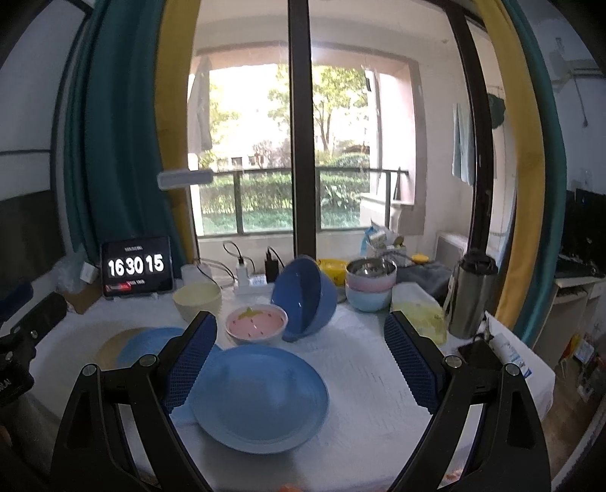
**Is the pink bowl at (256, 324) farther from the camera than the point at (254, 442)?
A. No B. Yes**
B. Yes

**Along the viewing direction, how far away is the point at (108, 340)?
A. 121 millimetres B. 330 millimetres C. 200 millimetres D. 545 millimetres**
B. 330 millimetres

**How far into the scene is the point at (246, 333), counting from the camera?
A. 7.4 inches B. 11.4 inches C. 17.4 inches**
C. 17.4 inches

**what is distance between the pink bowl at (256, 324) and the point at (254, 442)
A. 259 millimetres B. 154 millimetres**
A. 259 millimetres

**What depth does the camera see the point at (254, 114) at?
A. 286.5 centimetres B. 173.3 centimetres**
B. 173.3 centimetres

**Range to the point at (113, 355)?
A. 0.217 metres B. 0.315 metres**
B. 0.315 metres

